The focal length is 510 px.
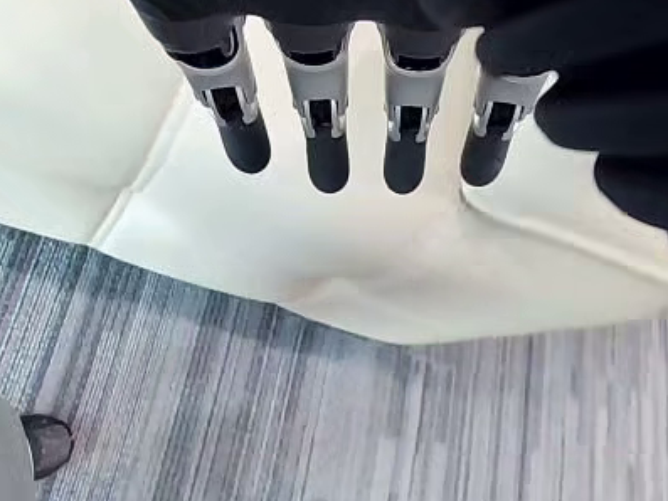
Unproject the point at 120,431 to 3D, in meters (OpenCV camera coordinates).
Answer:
(-0.236, 0.205, 0.630)

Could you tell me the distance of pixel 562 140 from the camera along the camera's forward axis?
2.49 inches

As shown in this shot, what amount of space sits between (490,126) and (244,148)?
0.075 metres

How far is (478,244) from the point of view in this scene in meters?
0.413

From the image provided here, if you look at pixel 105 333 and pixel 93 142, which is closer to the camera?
pixel 93 142

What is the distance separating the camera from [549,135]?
6.5 centimetres

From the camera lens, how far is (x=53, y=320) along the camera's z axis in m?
0.623

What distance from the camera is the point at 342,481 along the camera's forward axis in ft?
2.416

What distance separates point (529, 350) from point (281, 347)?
51.5 centimetres

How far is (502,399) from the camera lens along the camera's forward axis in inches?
35.63

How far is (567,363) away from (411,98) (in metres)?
1.026

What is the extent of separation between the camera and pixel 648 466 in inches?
42.16

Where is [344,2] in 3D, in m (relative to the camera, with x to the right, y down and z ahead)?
(0.002, -0.036, 0.076)

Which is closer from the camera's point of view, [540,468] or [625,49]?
[625,49]

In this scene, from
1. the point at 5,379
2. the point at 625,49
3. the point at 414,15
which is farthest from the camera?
the point at 5,379

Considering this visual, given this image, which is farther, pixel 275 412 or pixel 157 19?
pixel 275 412

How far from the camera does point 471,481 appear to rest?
838 millimetres

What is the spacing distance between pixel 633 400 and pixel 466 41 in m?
1.088

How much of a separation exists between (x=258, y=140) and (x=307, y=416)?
63.0 centimetres

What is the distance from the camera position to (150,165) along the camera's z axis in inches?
13.30

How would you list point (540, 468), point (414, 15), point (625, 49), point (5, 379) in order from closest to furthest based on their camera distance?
point (625, 49), point (414, 15), point (5, 379), point (540, 468)

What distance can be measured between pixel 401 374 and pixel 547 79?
2.473ft

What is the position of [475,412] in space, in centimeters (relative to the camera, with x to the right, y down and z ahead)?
(24.9, 28.8, 86.9)
